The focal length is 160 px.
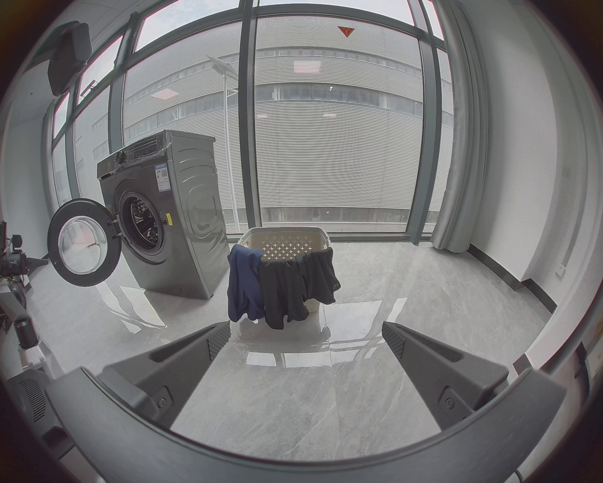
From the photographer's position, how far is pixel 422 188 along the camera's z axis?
1211 millimetres

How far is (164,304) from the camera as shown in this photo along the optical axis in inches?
28.81

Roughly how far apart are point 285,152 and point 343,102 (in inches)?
23.93

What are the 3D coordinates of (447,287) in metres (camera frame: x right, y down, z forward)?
(0.978, 0.313, 0.846)

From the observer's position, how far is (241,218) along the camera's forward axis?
4.583 ft

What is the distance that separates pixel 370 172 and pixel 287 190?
724 millimetres

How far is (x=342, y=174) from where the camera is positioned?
1272mm

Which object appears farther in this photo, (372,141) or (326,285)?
(372,141)

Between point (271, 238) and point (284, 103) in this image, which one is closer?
point (271, 238)

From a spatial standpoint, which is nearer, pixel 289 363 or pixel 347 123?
pixel 289 363

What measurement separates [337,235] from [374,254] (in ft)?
1.236

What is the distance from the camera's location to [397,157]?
1.197m

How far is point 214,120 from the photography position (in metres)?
1.006

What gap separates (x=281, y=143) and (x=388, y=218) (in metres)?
1.181

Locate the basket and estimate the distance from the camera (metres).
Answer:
(285,241), 0.838 metres

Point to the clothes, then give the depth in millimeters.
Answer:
(283, 287), 605 millimeters

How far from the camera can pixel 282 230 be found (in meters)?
0.813

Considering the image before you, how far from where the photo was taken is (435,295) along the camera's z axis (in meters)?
0.798

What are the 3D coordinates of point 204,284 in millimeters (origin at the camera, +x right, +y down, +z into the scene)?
(-508, 229, 753)
